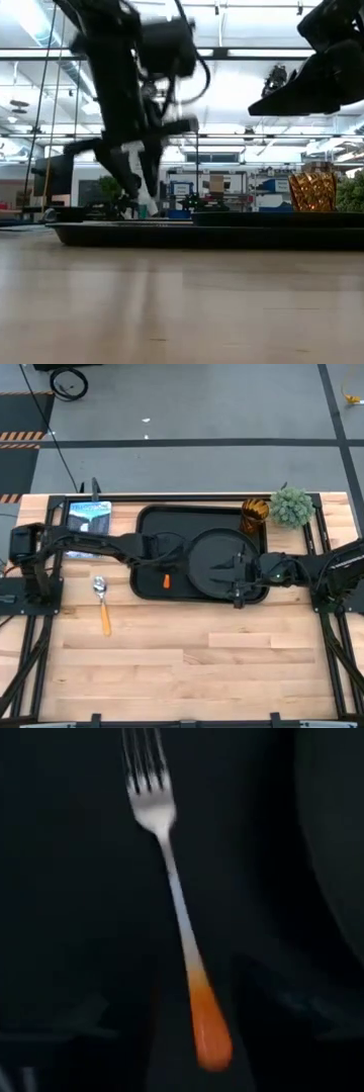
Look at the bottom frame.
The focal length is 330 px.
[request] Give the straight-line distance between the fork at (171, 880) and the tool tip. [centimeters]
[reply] 7
